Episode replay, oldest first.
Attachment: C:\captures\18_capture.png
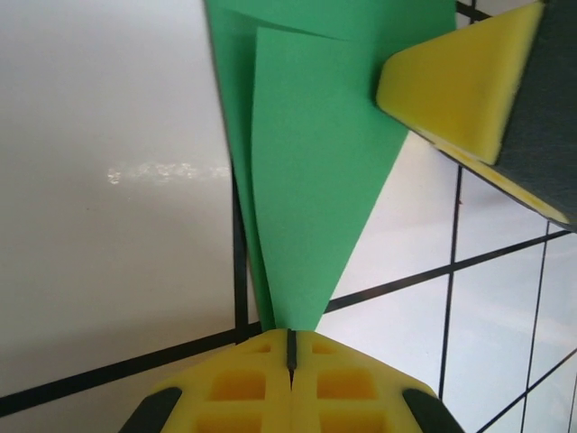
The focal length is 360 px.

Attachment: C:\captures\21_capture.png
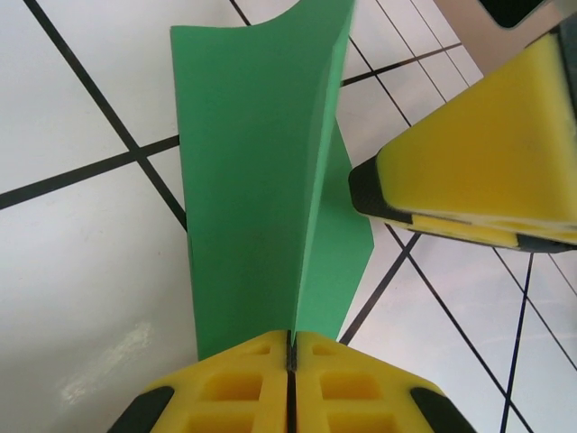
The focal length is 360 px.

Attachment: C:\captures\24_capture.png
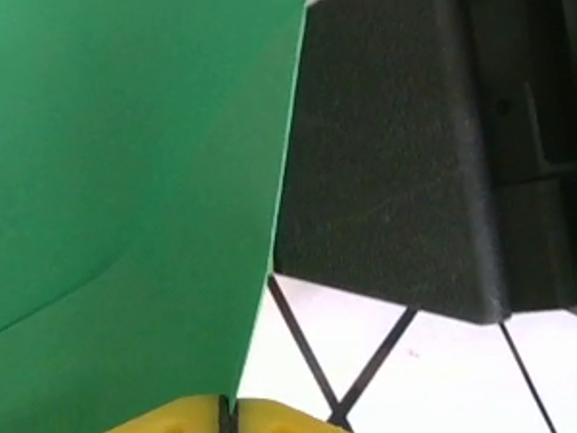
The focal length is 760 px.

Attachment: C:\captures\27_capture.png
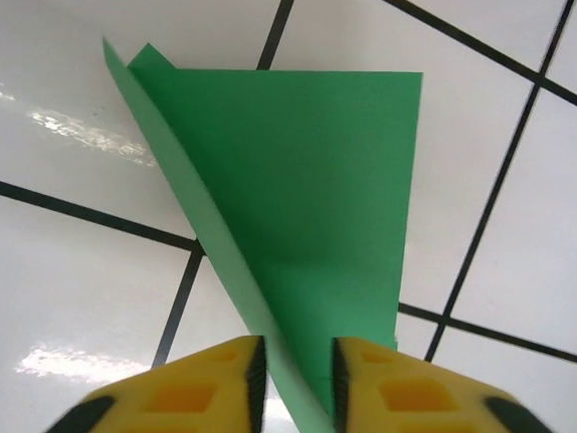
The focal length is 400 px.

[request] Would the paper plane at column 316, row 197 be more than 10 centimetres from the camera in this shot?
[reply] Yep.
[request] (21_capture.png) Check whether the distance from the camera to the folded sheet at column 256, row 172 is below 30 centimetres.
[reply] Yep.
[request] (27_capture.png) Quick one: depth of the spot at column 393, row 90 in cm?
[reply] It's about 13.4 centimetres away.
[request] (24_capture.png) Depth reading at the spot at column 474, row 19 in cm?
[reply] Roughly 11.9 centimetres.
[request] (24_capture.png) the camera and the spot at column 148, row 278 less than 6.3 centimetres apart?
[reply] Nope.
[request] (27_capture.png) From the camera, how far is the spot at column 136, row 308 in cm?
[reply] Roughly 13.0 centimetres.
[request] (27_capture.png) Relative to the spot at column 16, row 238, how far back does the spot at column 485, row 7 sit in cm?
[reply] I'd say 2.1 centimetres.
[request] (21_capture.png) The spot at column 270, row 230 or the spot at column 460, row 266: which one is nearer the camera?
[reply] It looks like the spot at column 270, row 230 is nearer.
